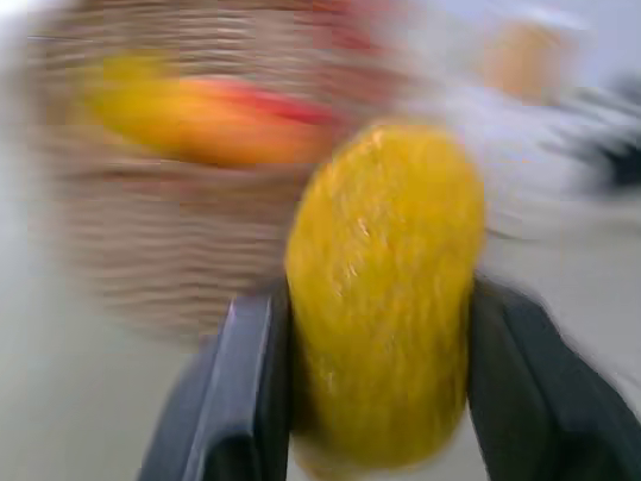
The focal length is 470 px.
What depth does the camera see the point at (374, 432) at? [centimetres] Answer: Estimated at 7.6 cm.
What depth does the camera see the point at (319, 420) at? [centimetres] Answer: Estimated at 7.7 cm.
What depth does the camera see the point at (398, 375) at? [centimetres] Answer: Estimated at 7.5 cm.
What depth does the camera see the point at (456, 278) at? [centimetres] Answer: Estimated at 7.9 cm.
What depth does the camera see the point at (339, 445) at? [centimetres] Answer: Estimated at 7.7 cm.
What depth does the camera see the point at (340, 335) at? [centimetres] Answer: Estimated at 7.5 cm.
